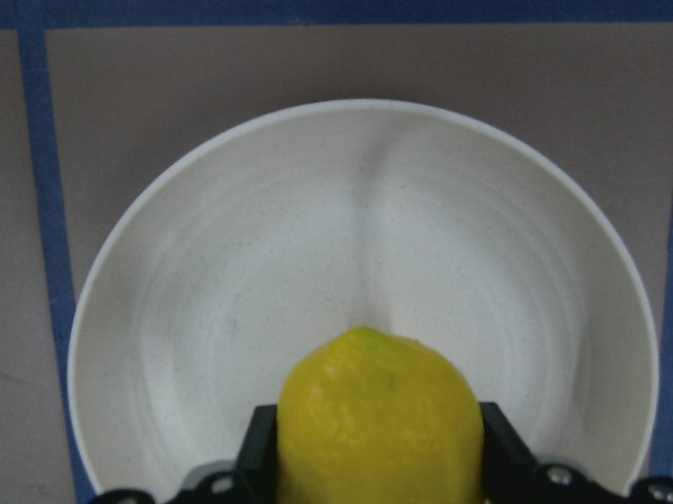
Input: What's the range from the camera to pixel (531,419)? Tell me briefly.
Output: Close to 18.9 cm.
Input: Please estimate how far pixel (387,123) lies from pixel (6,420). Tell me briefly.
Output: Estimated: 19.1 cm.
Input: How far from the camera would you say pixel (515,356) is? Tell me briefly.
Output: Depth: 18.5 cm.
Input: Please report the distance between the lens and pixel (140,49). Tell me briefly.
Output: The depth is 17.1 cm.
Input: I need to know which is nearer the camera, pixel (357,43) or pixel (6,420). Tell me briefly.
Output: Pixel (357,43) is in front.
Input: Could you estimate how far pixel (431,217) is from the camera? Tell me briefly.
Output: About 17.5 cm.
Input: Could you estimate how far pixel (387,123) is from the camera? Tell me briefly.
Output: Approximately 15.3 cm.
